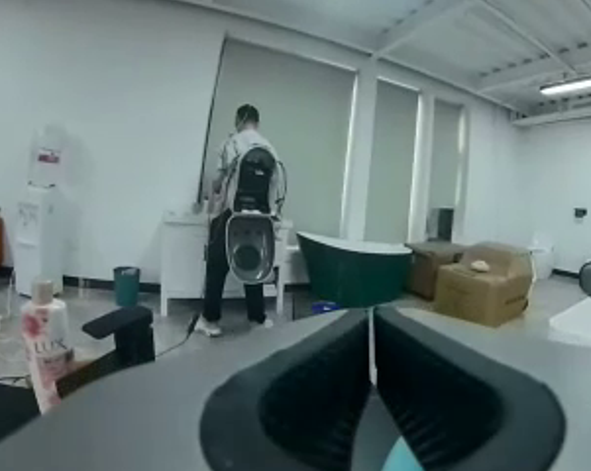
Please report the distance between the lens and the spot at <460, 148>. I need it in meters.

About 3.653m.

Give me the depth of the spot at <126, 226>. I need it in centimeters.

I'd say 263.0cm.

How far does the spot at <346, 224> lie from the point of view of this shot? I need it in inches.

Roughly 130.3in from the viewpoint.

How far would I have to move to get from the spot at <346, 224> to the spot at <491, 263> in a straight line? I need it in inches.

It comes to 62.0in.

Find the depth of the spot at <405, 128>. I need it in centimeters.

About 334.9cm from the camera.

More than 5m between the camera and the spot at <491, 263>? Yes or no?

No.

